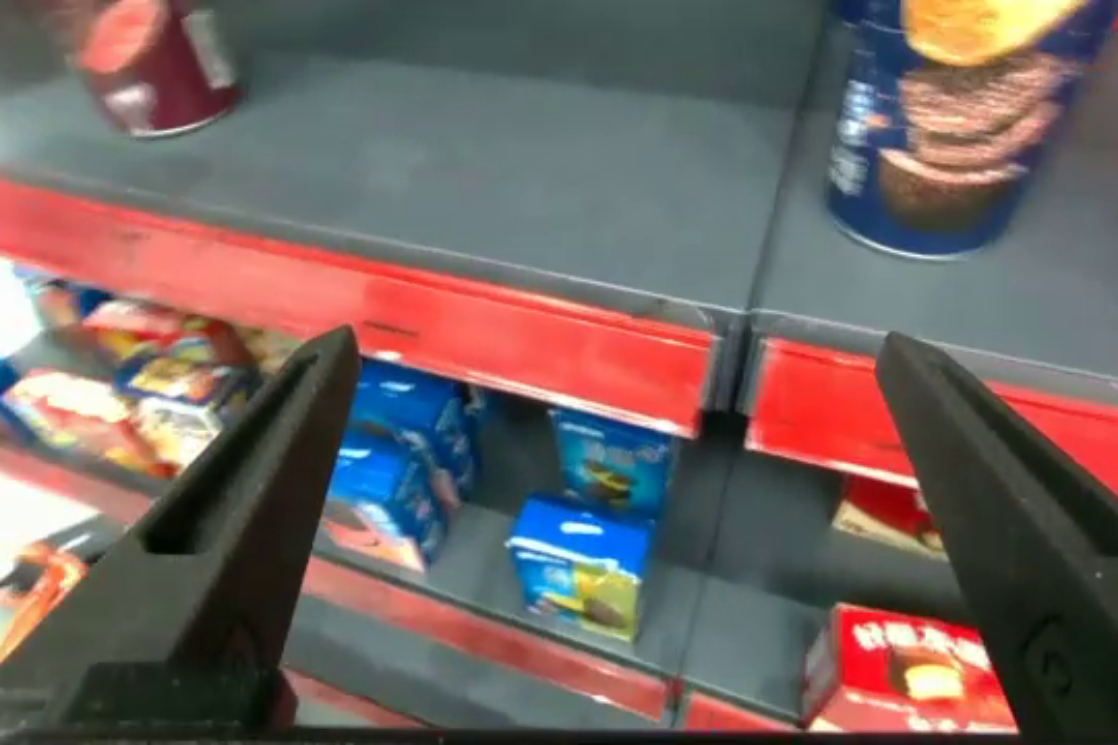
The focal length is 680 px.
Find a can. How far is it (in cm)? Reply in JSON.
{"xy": [965, 65], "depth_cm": 19.6}
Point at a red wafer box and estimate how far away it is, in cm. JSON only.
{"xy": [897, 671], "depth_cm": 44.1}
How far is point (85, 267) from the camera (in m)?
0.319
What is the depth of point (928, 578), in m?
0.549
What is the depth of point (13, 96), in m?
0.362
